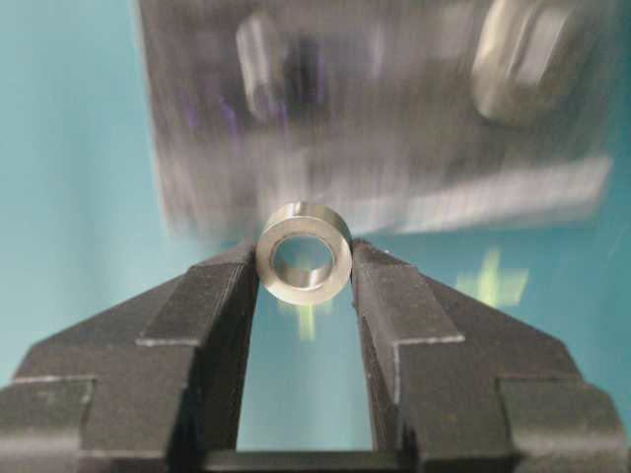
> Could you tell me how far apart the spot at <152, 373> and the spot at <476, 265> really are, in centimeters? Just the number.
18.5
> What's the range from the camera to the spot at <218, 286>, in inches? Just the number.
4.6
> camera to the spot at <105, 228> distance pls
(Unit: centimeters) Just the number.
24.6
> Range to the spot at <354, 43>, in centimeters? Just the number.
19.9
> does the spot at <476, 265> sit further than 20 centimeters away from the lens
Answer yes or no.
yes
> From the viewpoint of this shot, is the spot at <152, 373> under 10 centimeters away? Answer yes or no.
yes
